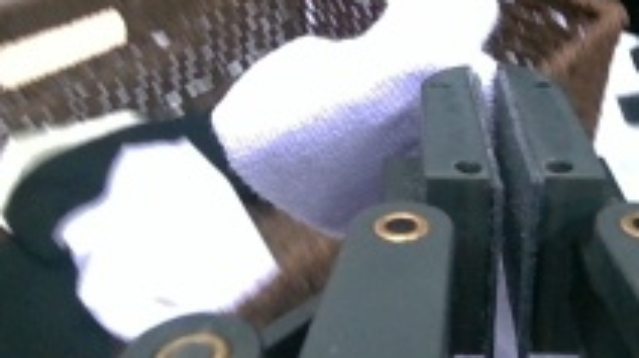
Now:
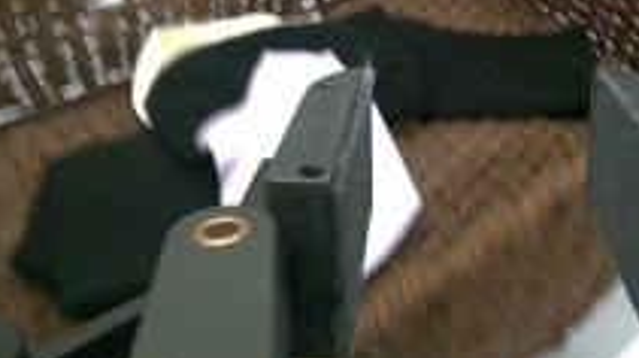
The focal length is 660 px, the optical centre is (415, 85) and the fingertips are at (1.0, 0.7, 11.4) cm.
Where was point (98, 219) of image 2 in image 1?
out of view
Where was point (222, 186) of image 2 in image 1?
[80, 278]
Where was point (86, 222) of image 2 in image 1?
out of view
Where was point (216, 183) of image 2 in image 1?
[74, 278]
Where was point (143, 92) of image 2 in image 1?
[2, 199]
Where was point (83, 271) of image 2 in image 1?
out of view
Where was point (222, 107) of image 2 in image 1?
[81, 203]
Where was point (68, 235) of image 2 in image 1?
out of view
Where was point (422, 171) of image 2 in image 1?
[282, 241]
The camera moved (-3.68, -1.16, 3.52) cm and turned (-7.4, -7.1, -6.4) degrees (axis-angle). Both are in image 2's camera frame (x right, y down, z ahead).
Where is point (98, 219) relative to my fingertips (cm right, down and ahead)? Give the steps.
In image 1: out of view, so can't triangulate
Estimated depth ≈ 28.2 cm
Right of the camera ≈ -13.7 cm
Down from the camera ≈ 5.8 cm
From the fingertips = (right, down, depth) − fingertips = (-13.7, 5.8, 28.2) − (1.0, 0.7, 11.4) = (-14.7, 5.1, 16.8) cm
Between the fingers? no
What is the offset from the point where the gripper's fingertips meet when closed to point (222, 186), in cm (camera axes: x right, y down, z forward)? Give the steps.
In image 1: (80, 278)
Lens distortion: too large to triangulate
Estimated depth ≈ 29.0 cm
Right of the camera = (x − centre x) × depth / focal length = (222 − 415) × 29.0 / 660 = -8.5 cm
Down from the camera = (y − centre y) × depth / focal length = (186 − 85) × 29.0 / 660 = 4.4 cm
From the fingertips = (right, down, depth) − fingertips = (-8.5, 4.4, 29.0) − (1.0, 0.7, 11.4) = (-9.5, 3.7, 17.6) cm
Between the fingers? no
